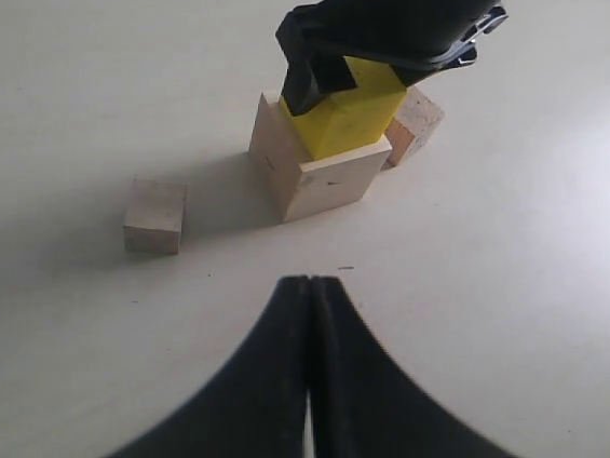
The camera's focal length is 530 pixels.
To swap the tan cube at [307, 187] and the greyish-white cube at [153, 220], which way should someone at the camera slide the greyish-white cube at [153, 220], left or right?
right
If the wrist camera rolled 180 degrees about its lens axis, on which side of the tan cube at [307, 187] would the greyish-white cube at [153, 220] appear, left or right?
right
